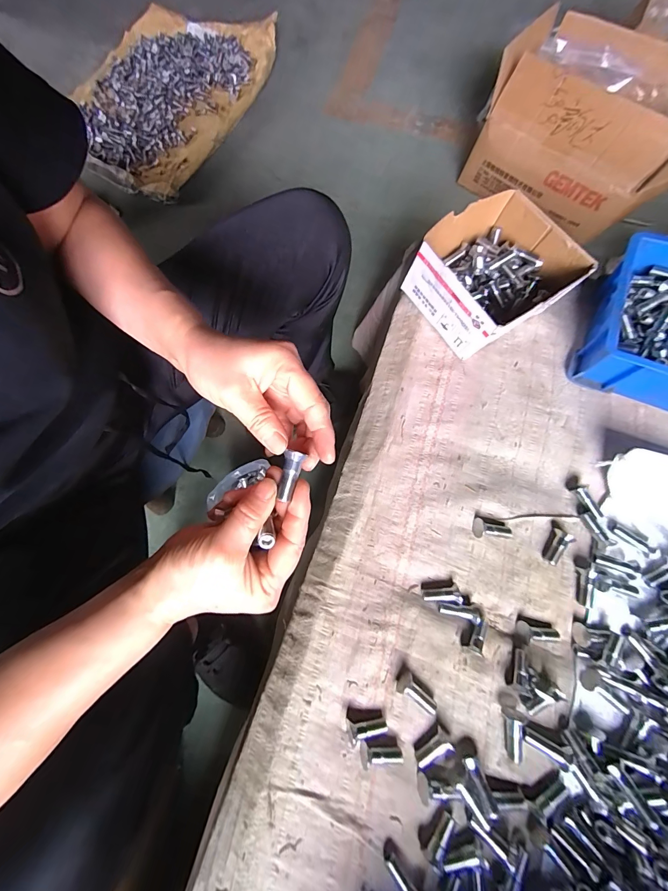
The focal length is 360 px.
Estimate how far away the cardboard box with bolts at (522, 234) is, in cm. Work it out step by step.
Edge pixels: (427, 322), (552, 221)
Actual size ≈ 19.4 cm
Apparent size = √((552 − 427)² + (322 − 221)²) = 161 px
Distance from the camera = focal length × actual size / apparent size = 360 × 19.4 / 161 = 43.4 cm
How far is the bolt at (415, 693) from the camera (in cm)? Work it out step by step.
Edge pixels: (397, 677), (436, 712)
Actual size ≈ 4.8 cm
Apparent size = √((436 − 397)² + (712 − 677)²) = 52 px
Distance from the camera = focal length × actual size / apparent size = 360 × 4.8 / 52 = 33.2 cm
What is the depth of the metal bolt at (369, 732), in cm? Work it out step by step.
Edge pixels: (348, 736), (385, 722)
Actual size ≈ 3.5 cm
Apparent size = √((385 − 348)² + (736 − 722)²) = 40 px
Distance from the camera = focal length × actual size / apparent size = 360 × 3.5 / 40 = 31.5 cm
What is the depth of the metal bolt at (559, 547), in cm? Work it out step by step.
Edge pixels: (565, 530), (546, 561)
Actual size ≈ 3.7 cm
Apparent size = √((565 − 546)² + (561 − 530)²) = 36 px
Distance from the camera = focal length × actual size / apparent size = 360 × 3.7 / 36 = 37.0 cm
